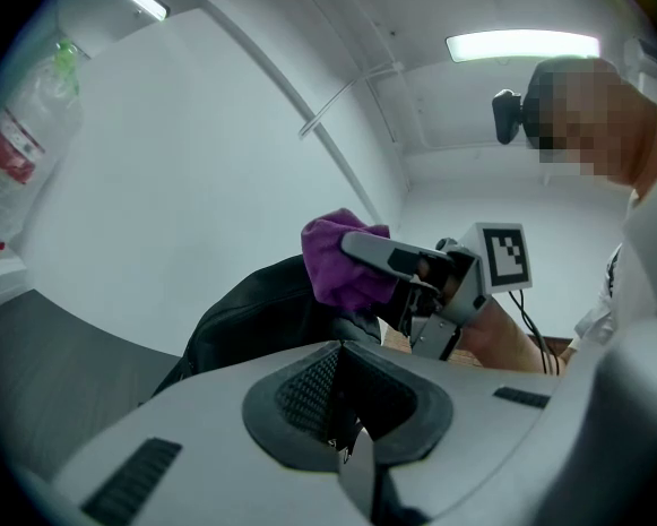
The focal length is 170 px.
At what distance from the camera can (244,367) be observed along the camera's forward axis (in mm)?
74

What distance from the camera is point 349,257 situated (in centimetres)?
16.4

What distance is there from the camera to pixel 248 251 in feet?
2.422

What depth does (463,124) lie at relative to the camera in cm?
117.1

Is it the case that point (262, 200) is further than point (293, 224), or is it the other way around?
point (293, 224)

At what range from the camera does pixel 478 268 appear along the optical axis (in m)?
0.114

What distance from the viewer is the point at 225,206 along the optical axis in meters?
0.639

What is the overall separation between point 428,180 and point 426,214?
581 millimetres

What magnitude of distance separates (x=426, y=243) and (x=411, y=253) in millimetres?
1746

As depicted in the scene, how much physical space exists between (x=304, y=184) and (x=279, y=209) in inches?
9.03

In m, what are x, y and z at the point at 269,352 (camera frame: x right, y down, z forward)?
(-0.062, 0.093, 0.164)

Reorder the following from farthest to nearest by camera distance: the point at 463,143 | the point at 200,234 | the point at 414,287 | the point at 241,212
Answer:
the point at 463,143
the point at 241,212
the point at 200,234
the point at 414,287

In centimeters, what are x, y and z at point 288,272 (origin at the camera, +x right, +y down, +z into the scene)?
(-4.8, 1.1, 20.6)

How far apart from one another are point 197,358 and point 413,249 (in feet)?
0.805

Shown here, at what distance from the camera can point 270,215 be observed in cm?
80.0

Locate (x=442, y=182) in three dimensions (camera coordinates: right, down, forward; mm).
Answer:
(1440, -1026, 1785)

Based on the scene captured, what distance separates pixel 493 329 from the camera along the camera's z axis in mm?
122

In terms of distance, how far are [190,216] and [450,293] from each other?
781 mm

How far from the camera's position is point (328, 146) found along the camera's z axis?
3.326 ft

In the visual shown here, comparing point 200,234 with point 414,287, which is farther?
point 200,234

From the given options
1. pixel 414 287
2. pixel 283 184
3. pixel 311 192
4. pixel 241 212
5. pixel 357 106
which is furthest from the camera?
pixel 357 106

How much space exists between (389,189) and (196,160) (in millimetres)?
1643
